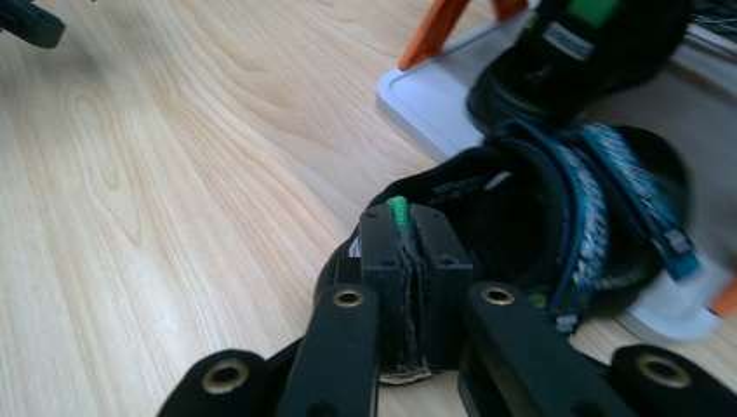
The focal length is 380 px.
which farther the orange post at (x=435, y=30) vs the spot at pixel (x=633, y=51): the orange post at (x=435, y=30)
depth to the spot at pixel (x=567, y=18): 0.194m
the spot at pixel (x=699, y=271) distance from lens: 0.195m
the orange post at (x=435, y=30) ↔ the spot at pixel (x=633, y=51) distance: 0.125m
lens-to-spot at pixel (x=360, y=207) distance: 0.230m
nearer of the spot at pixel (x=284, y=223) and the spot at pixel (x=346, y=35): the spot at pixel (x=284, y=223)
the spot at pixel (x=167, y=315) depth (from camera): 0.194m
